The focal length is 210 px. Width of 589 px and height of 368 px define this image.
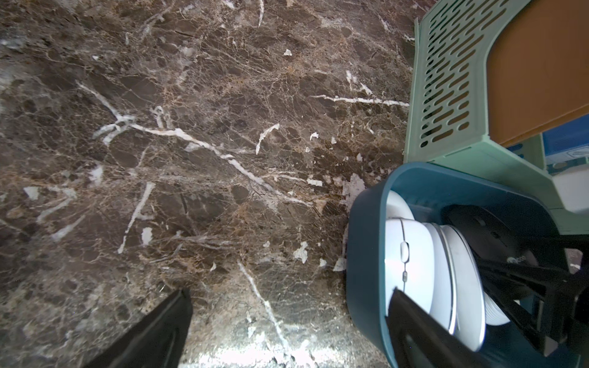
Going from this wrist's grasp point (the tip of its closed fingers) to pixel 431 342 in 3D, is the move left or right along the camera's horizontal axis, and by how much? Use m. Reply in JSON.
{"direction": "right", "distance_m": 0.048}

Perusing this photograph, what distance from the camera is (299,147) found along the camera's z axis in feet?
0.74

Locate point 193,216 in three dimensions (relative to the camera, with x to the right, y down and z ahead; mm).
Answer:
(-83, 27, 180)

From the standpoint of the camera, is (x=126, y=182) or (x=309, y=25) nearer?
(x=126, y=182)

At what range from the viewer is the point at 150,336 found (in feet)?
0.21

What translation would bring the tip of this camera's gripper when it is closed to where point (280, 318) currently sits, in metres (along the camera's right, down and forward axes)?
(-0.006, 0.062, 0.088)

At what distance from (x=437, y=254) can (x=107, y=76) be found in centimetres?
34.3

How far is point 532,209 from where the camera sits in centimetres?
23.4

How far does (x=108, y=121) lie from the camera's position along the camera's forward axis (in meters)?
0.18

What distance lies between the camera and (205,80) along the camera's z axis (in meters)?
0.21

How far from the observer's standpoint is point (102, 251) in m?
0.16

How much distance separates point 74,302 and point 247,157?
16.3 cm

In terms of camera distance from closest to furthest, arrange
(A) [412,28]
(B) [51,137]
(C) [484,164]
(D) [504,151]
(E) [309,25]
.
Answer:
1. (B) [51,137]
2. (D) [504,151]
3. (C) [484,164]
4. (E) [309,25]
5. (A) [412,28]

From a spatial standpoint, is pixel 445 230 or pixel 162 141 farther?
pixel 445 230

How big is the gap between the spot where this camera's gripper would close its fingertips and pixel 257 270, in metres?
0.10

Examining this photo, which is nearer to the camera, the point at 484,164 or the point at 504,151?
the point at 504,151

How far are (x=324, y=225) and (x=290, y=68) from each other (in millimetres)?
175

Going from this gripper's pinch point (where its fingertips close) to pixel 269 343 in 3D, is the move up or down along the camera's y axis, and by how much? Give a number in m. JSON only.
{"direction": "down", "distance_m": 0.078}

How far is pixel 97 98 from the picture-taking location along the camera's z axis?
0.18 m

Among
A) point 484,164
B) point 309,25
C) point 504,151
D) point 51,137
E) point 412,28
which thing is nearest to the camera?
point 51,137

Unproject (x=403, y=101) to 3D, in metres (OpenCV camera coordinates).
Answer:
(0.164, -0.108, 0.291)

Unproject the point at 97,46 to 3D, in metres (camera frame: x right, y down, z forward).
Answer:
(-0.173, -0.117, 0.187)

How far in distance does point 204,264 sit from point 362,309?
135mm

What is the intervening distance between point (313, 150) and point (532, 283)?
0.758ft

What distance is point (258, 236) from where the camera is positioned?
0.19 m

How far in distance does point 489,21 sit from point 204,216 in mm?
347

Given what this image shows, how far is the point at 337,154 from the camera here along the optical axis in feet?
0.79
